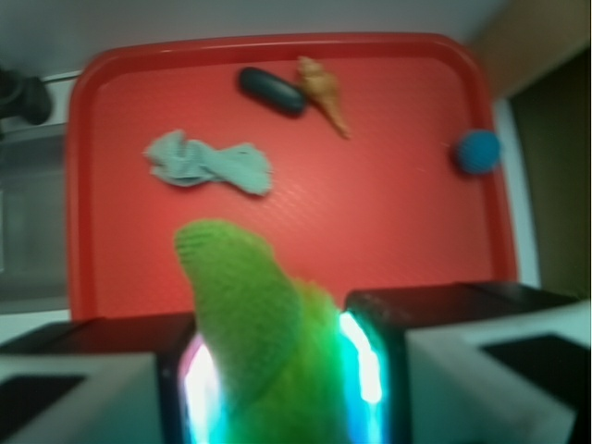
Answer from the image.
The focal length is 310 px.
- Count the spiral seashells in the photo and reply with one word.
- One
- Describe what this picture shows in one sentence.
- A gripper holds a fuzzy green object above a red tray containing a spiral shell, a dark rounded object, a crumpled pale blue-green cloth and a small blue ball-like object.
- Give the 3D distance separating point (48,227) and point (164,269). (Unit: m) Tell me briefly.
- I get 0.118m.
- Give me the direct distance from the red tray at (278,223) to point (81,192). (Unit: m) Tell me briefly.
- The distance is about 0.175m.
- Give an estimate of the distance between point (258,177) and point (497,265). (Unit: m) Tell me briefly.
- Roughly 0.240m in a straight line.
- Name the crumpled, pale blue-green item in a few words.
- A crumpled piece of cloth
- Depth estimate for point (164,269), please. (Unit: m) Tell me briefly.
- Approximately 0.266m.
